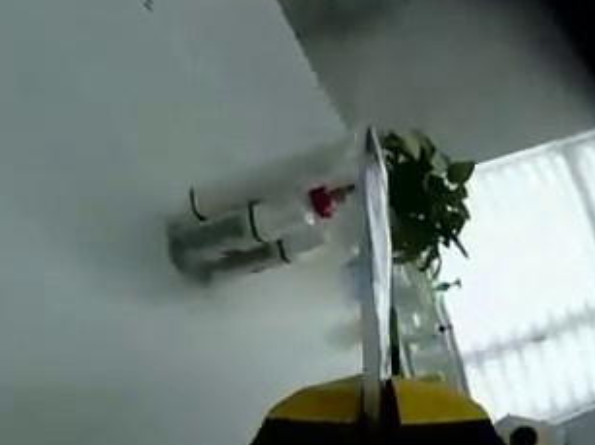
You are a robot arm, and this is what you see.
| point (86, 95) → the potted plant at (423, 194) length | 33.8 in. |
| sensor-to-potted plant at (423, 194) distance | 38.7 in. |
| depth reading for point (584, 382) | 73.1 in. |
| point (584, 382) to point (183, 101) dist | 100.2 in. |
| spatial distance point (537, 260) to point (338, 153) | 92.2 in. |
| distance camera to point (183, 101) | 16.1 in. |
